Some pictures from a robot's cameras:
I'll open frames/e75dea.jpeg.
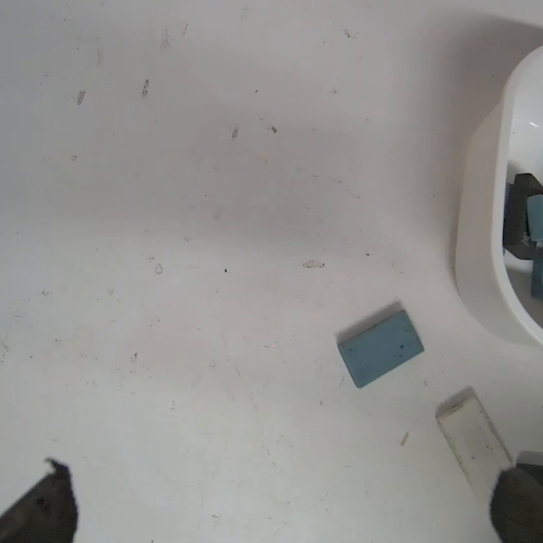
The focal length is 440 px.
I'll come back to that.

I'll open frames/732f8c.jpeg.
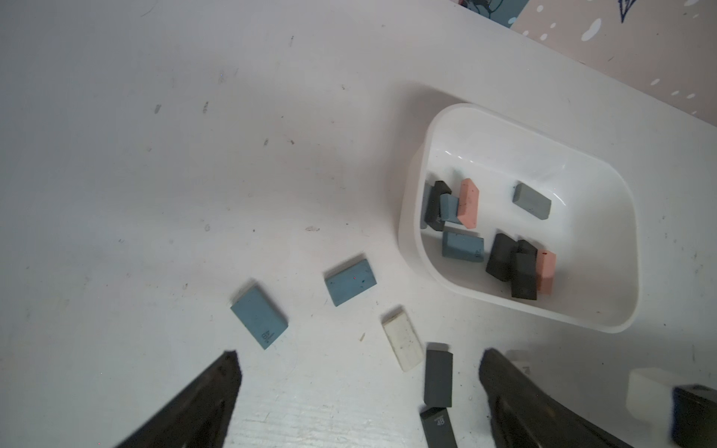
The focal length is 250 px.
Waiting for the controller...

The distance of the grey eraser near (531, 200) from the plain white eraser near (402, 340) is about 8.6 inches.
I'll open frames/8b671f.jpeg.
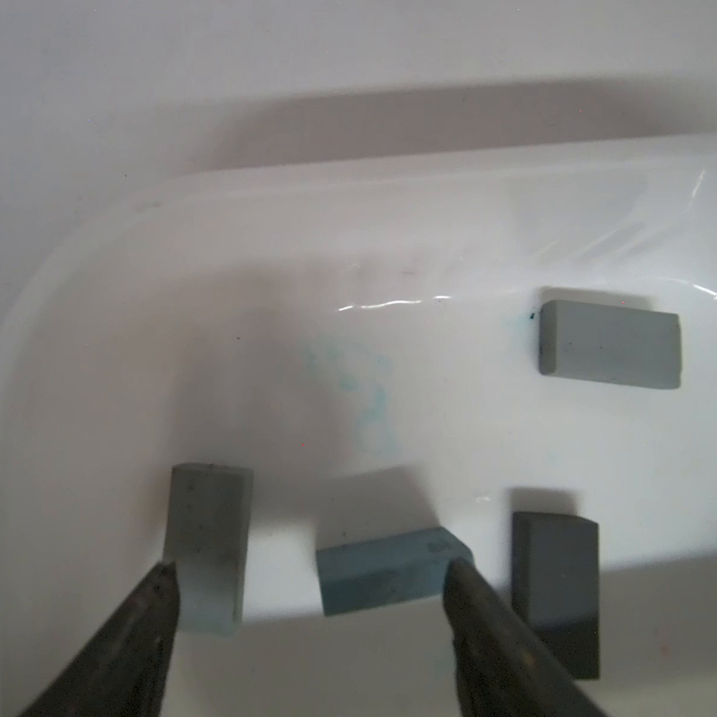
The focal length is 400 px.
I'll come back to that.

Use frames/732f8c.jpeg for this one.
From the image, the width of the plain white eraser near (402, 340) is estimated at 1.1 inches.
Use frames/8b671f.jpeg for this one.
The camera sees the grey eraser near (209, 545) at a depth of 4.6 inches.
